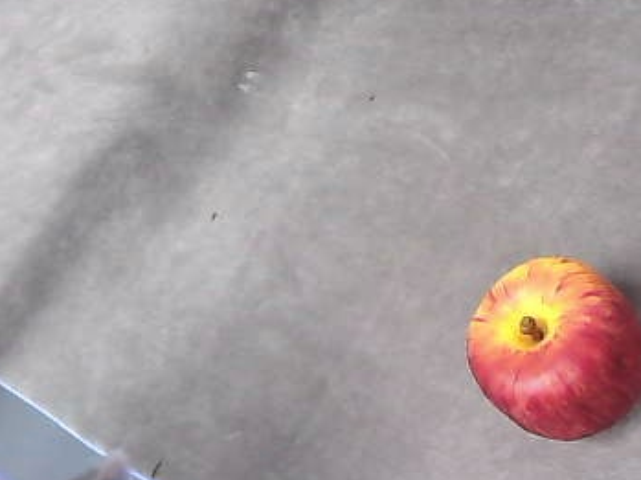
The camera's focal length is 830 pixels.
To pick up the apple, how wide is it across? roughly 74 mm
